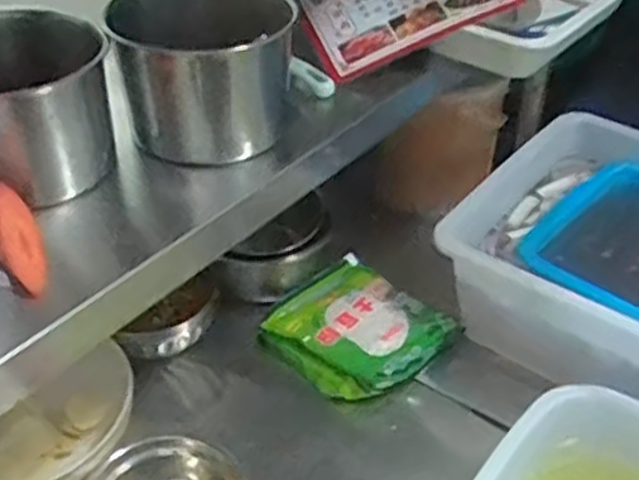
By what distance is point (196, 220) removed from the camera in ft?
2.514

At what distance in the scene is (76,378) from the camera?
855 millimetres

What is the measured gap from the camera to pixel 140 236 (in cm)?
74.4

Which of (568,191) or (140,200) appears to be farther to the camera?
(568,191)

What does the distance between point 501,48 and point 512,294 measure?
0.858 ft

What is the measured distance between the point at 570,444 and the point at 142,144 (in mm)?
469

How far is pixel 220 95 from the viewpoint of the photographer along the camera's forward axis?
669mm

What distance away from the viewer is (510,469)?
73.2 centimetres

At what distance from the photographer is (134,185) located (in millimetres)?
726

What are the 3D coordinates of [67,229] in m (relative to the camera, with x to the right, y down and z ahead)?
(-0.214, -0.009, 0.706)

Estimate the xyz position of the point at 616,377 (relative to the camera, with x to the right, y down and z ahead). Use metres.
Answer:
(0.317, 0.146, 0.853)

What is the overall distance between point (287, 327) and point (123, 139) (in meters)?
0.328

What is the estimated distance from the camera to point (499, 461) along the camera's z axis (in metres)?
0.733

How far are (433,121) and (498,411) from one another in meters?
0.433

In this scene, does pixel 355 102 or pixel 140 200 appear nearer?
pixel 140 200

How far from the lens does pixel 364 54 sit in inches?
32.25

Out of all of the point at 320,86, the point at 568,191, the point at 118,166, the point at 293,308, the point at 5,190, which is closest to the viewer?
the point at 5,190

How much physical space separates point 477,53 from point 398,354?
339 mm

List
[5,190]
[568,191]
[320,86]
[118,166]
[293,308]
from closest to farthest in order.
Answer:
[5,190] < [118,166] < [320,86] < [293,308] < [568,191]

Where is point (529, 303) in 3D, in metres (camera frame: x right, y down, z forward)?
(0.226, 0.068, 0.864)

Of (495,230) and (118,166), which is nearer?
(118,166)

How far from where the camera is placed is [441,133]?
1.165 metres

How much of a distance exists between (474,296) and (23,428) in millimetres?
512
